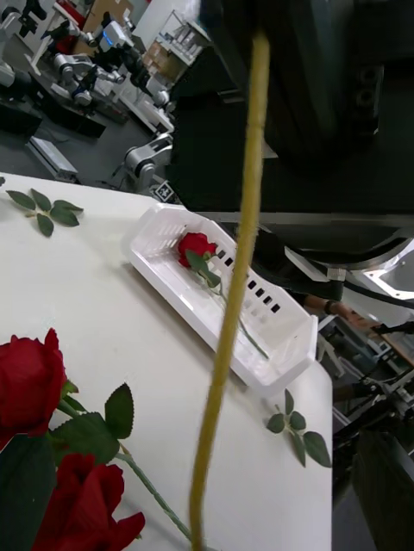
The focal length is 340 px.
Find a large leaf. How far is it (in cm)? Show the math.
Position in the image: (120, 408)
Edge pixels: (119, 386), (119, 438)
Apparent size = 438 − 386 = 52 px
Physical size ≈ 4.5 cm
Depth = focal length × physical size ÷ apparent size = 340 × 4.5 ÷ 52 = 29.4 cm
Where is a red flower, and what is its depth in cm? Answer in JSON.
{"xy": [82, 505], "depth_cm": 19.8}
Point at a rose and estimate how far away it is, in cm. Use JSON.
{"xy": [198, 244], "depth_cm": 73.0}
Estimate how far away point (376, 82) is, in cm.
9.2
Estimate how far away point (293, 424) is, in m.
0.574
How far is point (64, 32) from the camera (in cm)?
317.2
